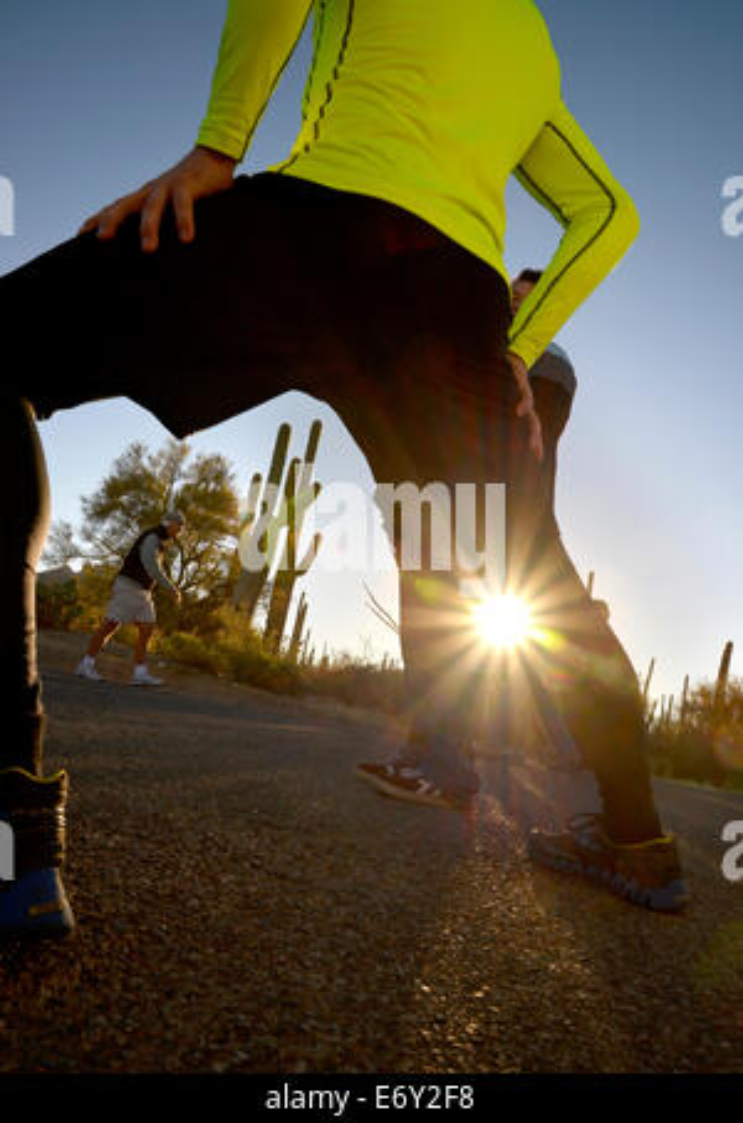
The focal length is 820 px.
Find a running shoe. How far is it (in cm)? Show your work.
Pixel: (615, 863)
Opposite edges: (531, 834), (687, 891)
Span in the image = sqrt((687 - 531)**2 + (891 - 834)**2) = 166 px
True span ~ 30.7 cm
Distance from the camera = focal length * true span / span in the image = 820 * 30.7 / 166 = 151.7 cm
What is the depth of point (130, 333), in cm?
115.5
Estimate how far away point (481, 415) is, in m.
1.388
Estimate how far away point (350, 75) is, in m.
1.247
